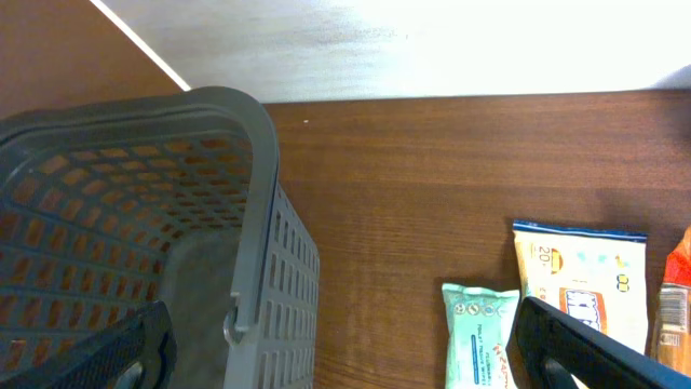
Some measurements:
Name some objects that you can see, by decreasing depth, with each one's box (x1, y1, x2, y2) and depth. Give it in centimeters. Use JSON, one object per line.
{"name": "gray plastic basket", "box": [0, 88, 320, 388], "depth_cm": 40.7}
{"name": "mint green packet", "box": [443, 283, 519, 389], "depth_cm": 39.1}
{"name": "white snack packet", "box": [514, 220, 648, 354], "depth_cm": 38.7}

